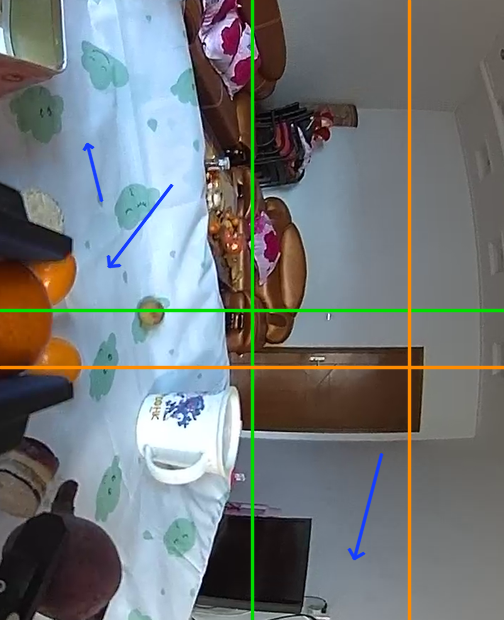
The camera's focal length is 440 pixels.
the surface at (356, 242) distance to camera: 4.40 m
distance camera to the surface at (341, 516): 2.44 m
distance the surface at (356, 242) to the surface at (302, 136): 1.20 m
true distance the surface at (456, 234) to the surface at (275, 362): 2.42 m
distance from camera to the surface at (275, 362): 4.50 m
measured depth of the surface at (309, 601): 1.44 m
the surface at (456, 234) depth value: 4.29 m
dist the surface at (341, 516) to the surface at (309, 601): 1.06 m
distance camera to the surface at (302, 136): 4.04 m
